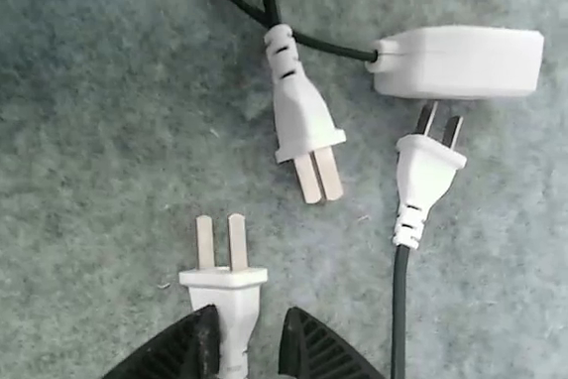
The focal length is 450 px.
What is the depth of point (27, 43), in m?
0.11
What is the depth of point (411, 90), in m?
0.14
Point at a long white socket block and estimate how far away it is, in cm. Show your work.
Position in the image: (459, 62)
Endpoints: (375, 62), (541, 62)
Apparent span = 541 - 375 = 166 px
Real span ~ 5.5 cm
Depth = focal length * real span / apparent span = 450 * 5.5 / 166 = 14.9 cm
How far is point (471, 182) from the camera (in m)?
0.17
